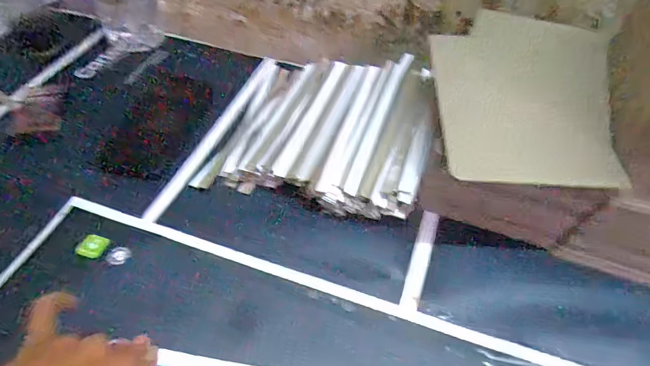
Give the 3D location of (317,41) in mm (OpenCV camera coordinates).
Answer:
(-12, -224, 676)

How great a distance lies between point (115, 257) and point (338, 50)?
17.50 inches

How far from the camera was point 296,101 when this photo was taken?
21.68 inches

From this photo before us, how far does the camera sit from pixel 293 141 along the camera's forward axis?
49.6 cm

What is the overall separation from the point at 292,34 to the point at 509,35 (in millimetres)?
329

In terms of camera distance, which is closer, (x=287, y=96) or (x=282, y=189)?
(x=282, y=189)

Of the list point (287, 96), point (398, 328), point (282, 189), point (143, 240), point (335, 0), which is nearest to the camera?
point (398, 328)

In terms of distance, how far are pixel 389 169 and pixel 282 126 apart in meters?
0.148

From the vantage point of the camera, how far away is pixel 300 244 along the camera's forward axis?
470 millimetres

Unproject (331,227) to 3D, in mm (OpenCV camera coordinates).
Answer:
(7, 49, 467)

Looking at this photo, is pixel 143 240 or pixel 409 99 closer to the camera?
pixel 143 240

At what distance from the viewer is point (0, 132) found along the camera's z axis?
0.556m

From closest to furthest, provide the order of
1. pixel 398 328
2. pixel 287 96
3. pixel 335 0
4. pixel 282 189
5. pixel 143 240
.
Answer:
1. pixel 398 328
2. pixel 143 240
3. pixel 282 189
4. pixel 287 96
5. pixel 335 0

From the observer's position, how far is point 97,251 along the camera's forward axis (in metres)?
0.433

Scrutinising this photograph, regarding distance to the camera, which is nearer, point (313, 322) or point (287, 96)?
point (313, 322)

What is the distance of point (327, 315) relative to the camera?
401mm

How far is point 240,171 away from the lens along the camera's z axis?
19.27 inches

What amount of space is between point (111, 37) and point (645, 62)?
69.5 centimetres

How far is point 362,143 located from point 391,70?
133 mm

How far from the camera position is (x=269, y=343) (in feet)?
1.306

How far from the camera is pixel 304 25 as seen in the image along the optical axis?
2.193 ft

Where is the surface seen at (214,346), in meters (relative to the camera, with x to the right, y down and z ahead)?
(-0.103, 0.152, 0.399)

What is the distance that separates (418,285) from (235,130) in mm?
287
